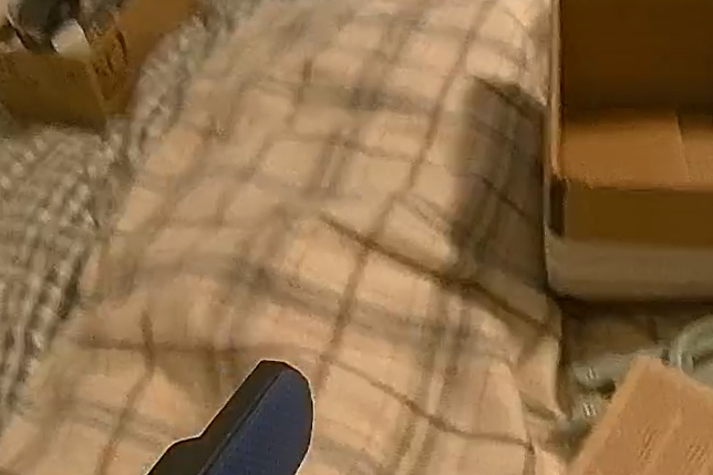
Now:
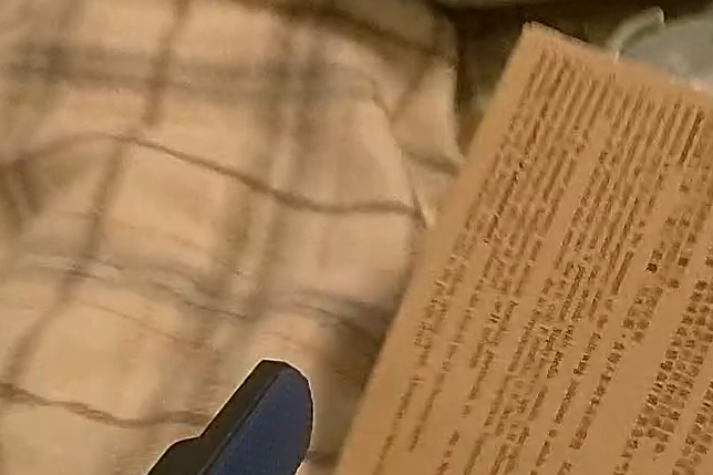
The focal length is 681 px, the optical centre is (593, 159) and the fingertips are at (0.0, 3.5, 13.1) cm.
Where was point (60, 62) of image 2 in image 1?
[264, 281]
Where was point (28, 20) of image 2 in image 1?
[223, 230]
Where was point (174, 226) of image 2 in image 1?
[360, 427]
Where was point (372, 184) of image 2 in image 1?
[501, 422]
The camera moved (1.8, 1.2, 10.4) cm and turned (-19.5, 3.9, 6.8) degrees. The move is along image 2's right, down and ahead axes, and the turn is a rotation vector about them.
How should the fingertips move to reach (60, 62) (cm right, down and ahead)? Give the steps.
Match in image 1: (264, 281)
Lens distortion: too large to triangulate
Depth by eye ≈ 19.4 cm
Right of the camera ≈ -19.9 cm
Down from the camera ≈ -3.6 cm
Offset = (right, down, depth) - fingertips = (-19.9, -3.6, 19.4) - (0.0, 3.5, 13.1) = (-19.9, -7.1, 6.3) cm
Would the fingertips close on that exact spot? no
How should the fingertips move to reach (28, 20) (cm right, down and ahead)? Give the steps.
Match in image 1: (223, 230)
Lens distortion: too large to triangulate
Depth by eye ≈ 20.9 cm
Right of the camera ≈ -23.9 cm
Down from the camera ≈ -5.9 cm
Offset = (right, down, depth) - fingertips = (-23.9, -5.9, 20.9) - (0.0, 3.5, 13.1) = (-23.9, -9.4, 7.8) cm
Would the fingertips close on that exact spot? no
